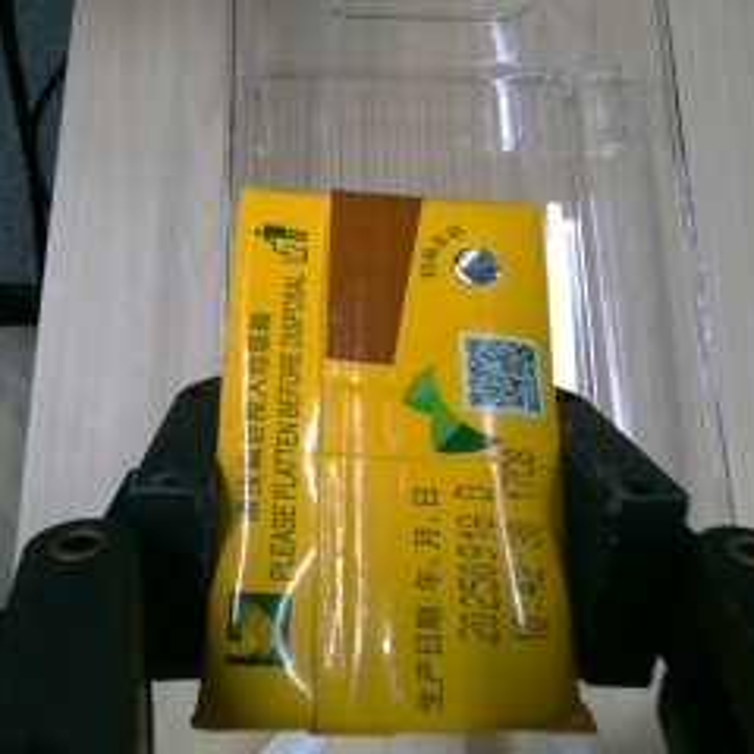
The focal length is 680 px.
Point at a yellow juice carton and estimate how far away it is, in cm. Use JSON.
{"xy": [387, 629], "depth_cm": 7.5}
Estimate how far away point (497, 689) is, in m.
0.073
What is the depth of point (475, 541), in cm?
7.7
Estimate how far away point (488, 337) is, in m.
0.084
